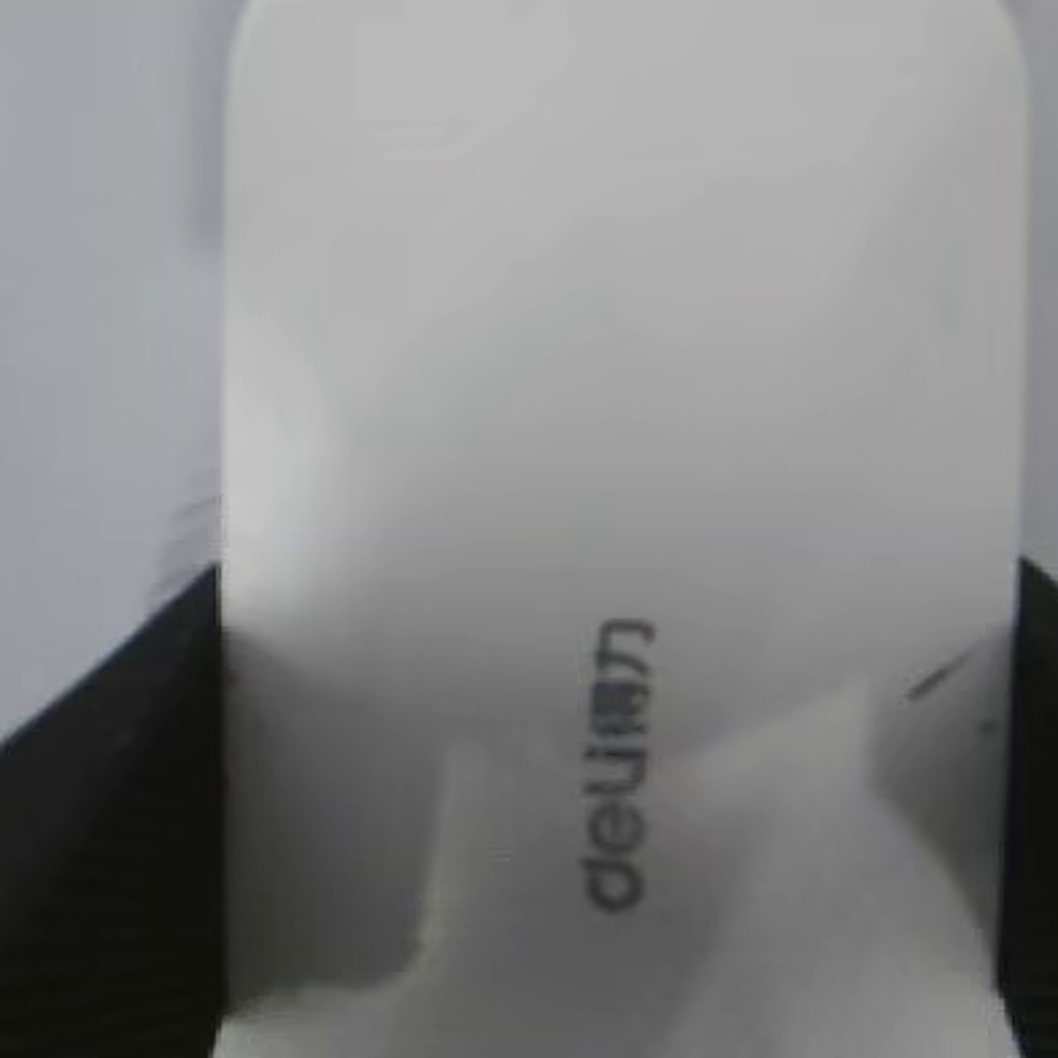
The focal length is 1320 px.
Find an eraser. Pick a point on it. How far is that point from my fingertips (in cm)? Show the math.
Where the fingertips would meet: pixel (611, 638), depth ≈ 12.1 cm
Eraser: pixel (619, 381), depth ≈ 10.0 cm
Ahead = object depth - fingertip depth = 10.0 - 12.1 = -2.1 cm
Right of the fingertips ≈ 0.1 cm
Down from the fingertips ≈ -2.4 cm
Distance = √(ahead² + right² + down²) = √((-2.1)² + 0.1² + (-2.4)²) = 3.2 cm
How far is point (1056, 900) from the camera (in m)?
0.09
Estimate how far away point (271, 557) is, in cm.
10.0
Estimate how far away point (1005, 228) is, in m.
0.10
